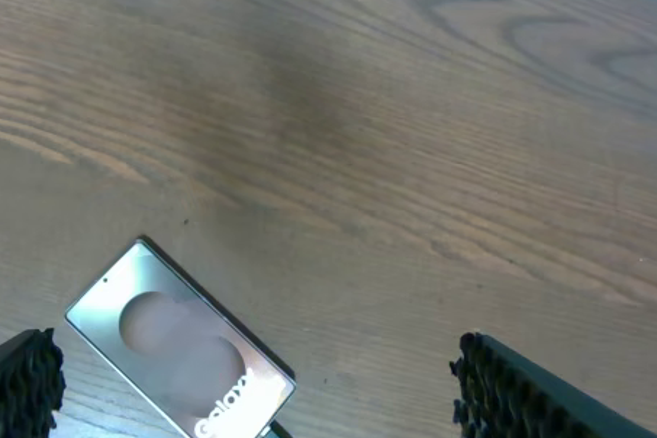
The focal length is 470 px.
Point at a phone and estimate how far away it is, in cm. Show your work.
Pixel: (193, 360)
Edge pixels: (142, 395), (224, 309)
Size in pixels = √((224 - 142)² + (395 - 309)²) = 119 px
Actual size ≈ 8.4 cm
Depth = focal length × actual size / size in pixels = 470 × 8.4 / 119 = 33.2 cm
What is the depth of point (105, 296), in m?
0.344
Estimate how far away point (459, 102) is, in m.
0.446
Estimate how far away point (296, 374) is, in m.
0.358
